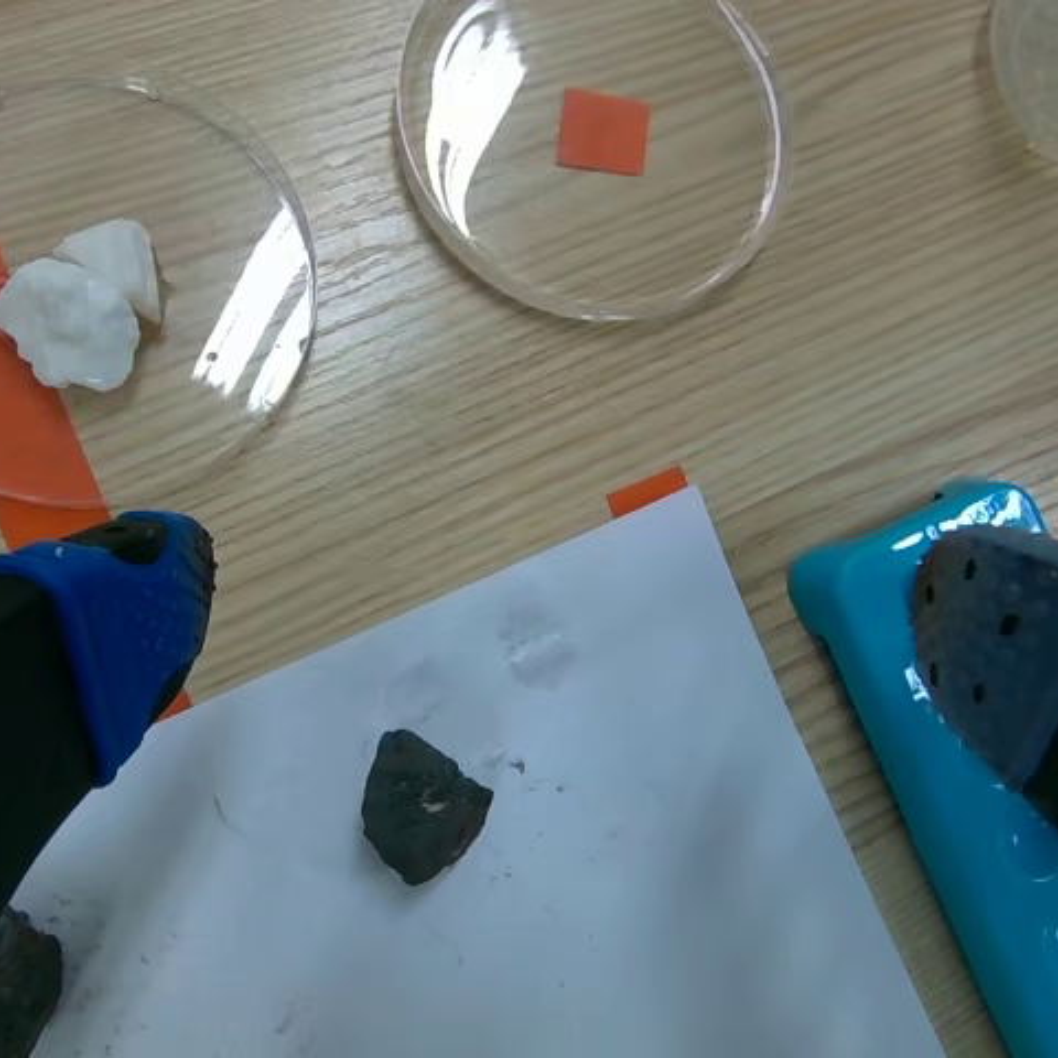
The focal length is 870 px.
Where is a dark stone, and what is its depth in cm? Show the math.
Position in the image: (426, 805)
Opposite edges: (368, 771), (465, 851)
Size in the image = √((465 - 368)² + (851 - 771)²) = 126 px
Real size ≈ 2.4 cm
Distance from the camera = focal length · real size / size in the image = 870 · 2.4 / 126 = 16.6 cm
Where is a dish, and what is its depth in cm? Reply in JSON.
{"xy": [228, 331], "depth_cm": 18.2}
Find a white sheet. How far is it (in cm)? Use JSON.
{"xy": [679, 884], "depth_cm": 18.4}
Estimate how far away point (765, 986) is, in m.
0.184
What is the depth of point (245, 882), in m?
0.169
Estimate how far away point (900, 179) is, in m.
0.216
